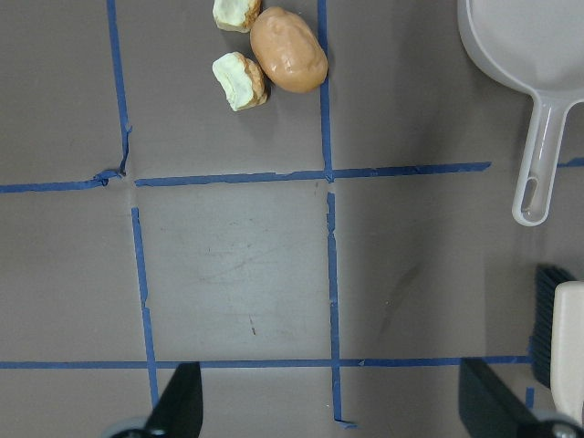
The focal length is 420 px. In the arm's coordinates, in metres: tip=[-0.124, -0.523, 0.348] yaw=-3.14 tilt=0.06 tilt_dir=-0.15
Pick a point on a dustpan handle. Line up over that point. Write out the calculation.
Dustpan handle: pixel (532, 200)
Spot straight below the gripper: (324, 237)
Offset right in the picture ≈ 0.202 m
Offset up in the picture ≈ 0.048 m
Picture right, in the arm's axes = (cos(yaw), sin(yaw)) = (cos(-3.14), sin(-3.14)) = (-1.000, -0.002)
Picture up, in the arm's axes = (-sin(yaw), cos(yaw)) = (0.002, -1.000)
Move = offset right · picture right + offset up · picture up = 0.202 · (-1.000, -0.002) + 0.048 · (0.002, -1.000) = (-0.202, -0.048) m
New position = tip + move = (-0.124, -0.523) + (-0.202, -0.048) = (-0.326, -0.571) m
Length of the move = √((-0.202)² + (-0.048)²) = 0.208 m
Lined up to begin with (within 0.02 m)? 0.208 ≥ 0.02, so no
